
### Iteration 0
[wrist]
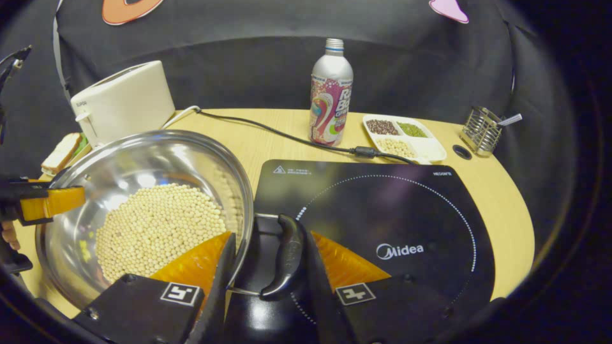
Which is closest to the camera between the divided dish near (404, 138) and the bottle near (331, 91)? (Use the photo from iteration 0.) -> The bottle
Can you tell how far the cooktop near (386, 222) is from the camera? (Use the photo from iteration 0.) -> 185 millimeters

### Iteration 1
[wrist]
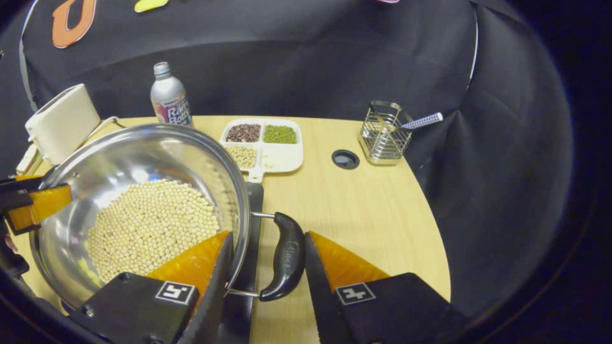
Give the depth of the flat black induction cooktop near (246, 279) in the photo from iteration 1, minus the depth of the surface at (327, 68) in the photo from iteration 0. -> -91 millimeters
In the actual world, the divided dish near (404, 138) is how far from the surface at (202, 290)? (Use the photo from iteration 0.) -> 407 millimeters
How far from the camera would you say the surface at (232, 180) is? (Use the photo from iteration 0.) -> 180 millimeters
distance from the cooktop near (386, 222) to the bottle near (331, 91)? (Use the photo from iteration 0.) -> 216 millimeters
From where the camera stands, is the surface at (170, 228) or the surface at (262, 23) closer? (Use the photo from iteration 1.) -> The surface at (170, 228)
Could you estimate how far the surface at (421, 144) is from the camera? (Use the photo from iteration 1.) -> 706 millimeters
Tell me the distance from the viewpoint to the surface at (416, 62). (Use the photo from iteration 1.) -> 461 millimeters
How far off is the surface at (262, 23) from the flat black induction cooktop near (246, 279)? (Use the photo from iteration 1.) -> 573 millimeters
